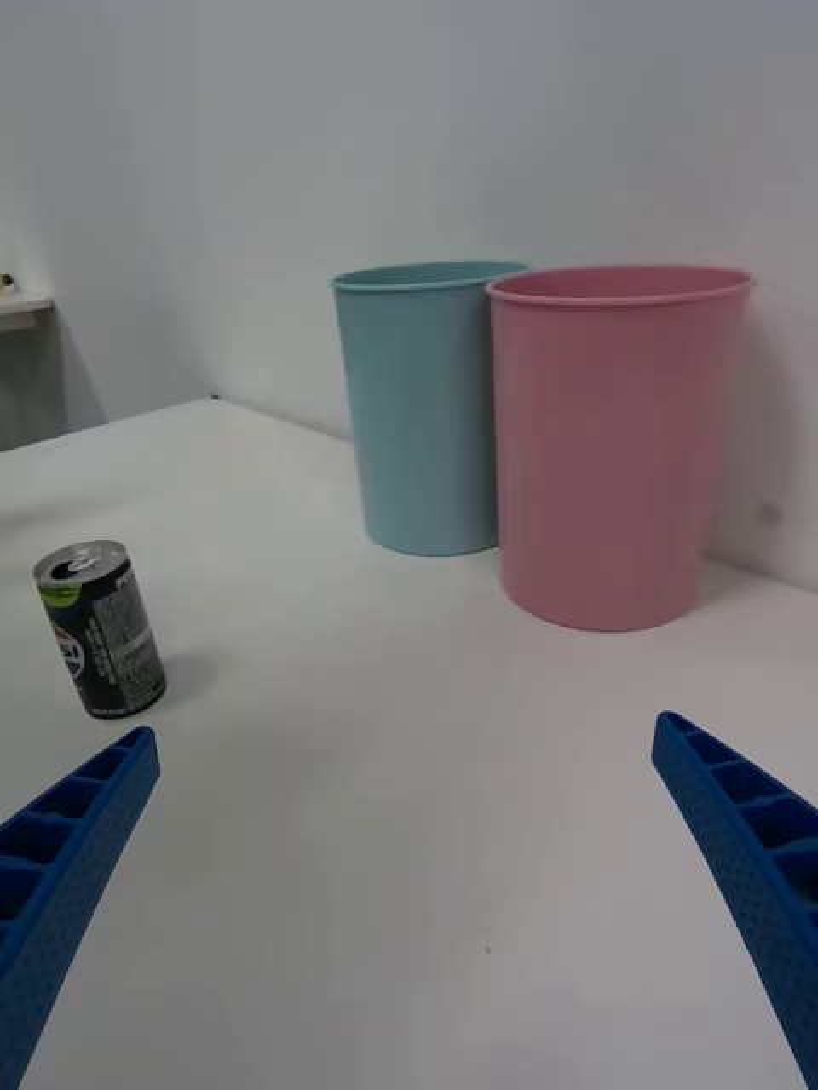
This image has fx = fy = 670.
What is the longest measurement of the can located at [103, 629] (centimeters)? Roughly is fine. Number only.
11
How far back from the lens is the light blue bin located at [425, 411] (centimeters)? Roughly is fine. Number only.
52
